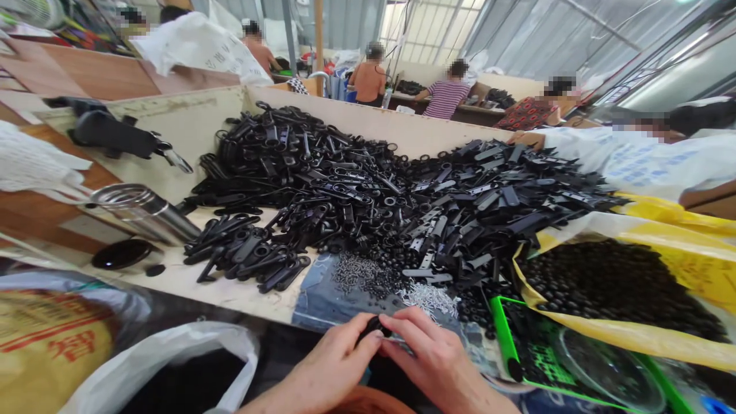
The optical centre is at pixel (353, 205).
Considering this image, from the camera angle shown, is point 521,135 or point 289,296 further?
point 521,135

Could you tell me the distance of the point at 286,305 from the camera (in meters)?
0.34

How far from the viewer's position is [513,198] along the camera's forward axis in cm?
39.7

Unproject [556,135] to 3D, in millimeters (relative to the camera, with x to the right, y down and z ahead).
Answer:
(506, -233, 453)

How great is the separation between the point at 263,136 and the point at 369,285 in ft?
1.66

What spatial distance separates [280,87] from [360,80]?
1592 millimetres

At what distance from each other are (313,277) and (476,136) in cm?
61.4

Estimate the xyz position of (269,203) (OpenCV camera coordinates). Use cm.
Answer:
(-23.9, -0.9, 51.0)

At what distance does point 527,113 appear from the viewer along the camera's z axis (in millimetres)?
1728

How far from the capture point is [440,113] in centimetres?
186.6

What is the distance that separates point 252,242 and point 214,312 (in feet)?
2.04

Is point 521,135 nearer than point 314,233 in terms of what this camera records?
No

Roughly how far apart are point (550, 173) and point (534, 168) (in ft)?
0.16

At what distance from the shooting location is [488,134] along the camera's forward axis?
1.565ft

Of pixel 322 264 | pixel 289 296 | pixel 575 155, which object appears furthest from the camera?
pixel 575 155

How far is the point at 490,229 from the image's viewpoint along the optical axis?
1.352 feet

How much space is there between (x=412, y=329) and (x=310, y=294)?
8.09 inches

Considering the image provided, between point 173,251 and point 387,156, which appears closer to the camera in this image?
point 173,251

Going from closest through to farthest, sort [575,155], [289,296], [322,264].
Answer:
[289,296] < [322,264] < [575,155]

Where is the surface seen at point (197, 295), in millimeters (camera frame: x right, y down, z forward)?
(-285, 216, 328)

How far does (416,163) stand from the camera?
578 mm

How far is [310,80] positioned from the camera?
2.799 feet

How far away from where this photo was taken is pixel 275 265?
37.8 cm
